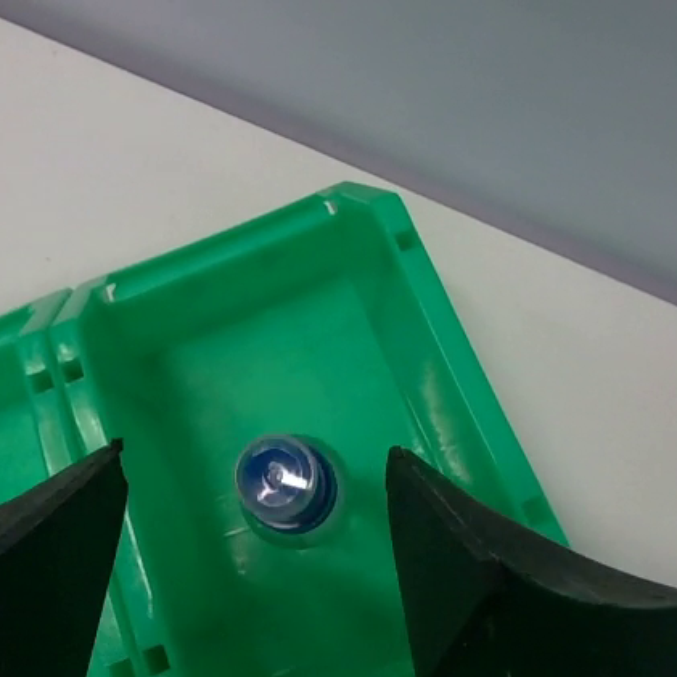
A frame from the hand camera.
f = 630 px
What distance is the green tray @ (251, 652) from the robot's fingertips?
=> 12.2cm.
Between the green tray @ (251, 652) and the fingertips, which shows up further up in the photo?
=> The fingertips.
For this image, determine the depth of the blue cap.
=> 14.9cm.
